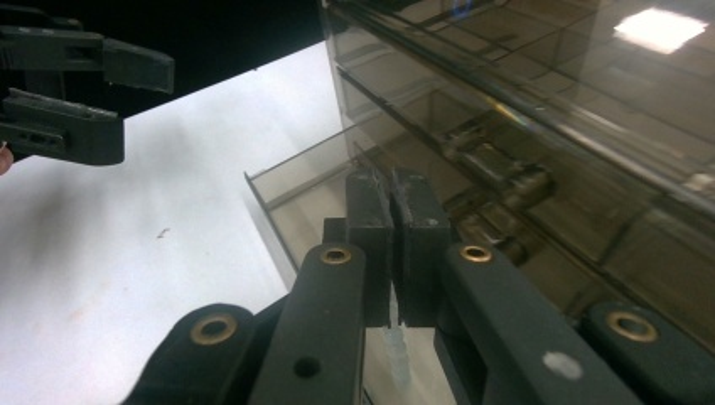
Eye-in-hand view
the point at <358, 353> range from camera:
2.0 inches
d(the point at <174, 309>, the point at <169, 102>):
9.8 inches
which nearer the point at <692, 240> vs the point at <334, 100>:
the point at <692, 240>
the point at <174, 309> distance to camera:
7.4 inches
